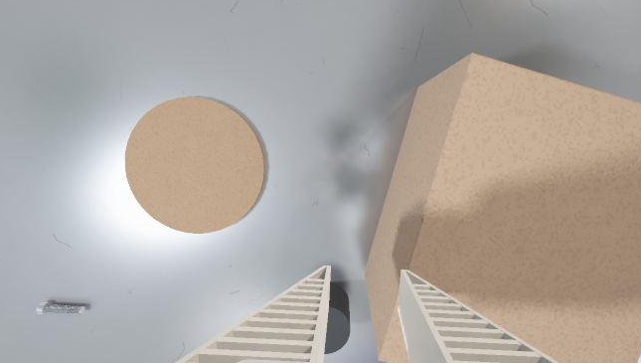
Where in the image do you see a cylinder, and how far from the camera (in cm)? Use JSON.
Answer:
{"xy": [337, 319], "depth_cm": 19.7}

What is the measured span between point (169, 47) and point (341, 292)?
199 millimetres

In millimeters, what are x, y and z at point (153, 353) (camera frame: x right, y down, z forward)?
(-119, 125, 245)

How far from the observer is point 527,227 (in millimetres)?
123

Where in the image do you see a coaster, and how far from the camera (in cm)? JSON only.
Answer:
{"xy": [195, 165], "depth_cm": 21.8}

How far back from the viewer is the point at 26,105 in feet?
0.739

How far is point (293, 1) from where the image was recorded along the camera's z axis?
202 mm

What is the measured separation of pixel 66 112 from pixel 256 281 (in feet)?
0.556

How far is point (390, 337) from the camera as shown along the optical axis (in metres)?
0.134

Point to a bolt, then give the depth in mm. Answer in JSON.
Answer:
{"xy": [59, 308], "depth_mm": 239}

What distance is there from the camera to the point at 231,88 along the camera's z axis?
0.699ft

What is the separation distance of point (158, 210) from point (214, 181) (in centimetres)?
4.3

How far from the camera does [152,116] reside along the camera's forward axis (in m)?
0.216

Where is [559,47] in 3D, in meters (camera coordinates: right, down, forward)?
(0.161, -0.090, 0.192)

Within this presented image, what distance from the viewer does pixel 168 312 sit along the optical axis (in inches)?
9.44

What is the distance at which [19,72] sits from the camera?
0.222 m

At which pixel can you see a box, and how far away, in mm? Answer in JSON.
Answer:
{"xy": [541, 213], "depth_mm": 121}

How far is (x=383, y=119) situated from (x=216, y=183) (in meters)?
0.121
